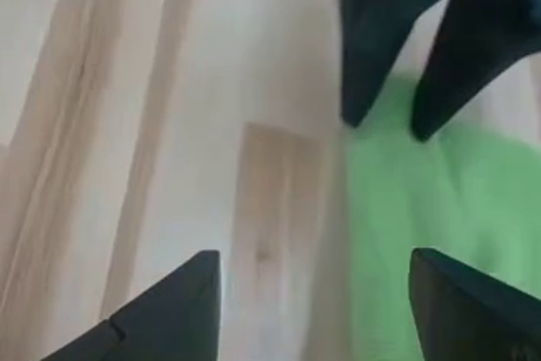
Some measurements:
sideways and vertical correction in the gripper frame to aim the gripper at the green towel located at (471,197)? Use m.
It's 0.094 m right and 0.049 m down.
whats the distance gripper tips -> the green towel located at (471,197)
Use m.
I estimate 0.186 m.
